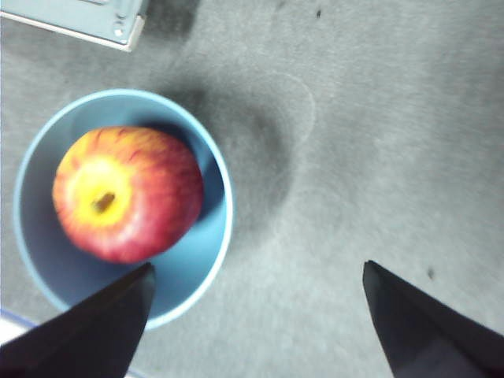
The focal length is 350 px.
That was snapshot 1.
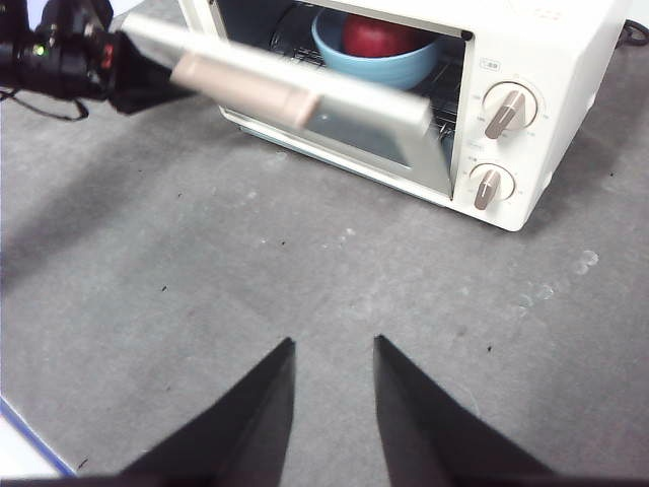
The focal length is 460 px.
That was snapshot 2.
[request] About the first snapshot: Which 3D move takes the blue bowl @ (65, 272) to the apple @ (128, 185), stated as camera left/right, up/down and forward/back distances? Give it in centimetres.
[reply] 4.5 cm right, 4.7 cm up, 2.9 cm back
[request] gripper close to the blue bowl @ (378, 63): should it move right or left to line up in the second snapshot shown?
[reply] Right
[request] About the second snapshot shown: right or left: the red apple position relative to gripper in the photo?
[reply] Right
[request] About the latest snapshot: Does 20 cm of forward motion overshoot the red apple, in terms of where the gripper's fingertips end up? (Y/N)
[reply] N
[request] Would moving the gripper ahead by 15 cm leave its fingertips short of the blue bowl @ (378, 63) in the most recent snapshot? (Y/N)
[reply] Y
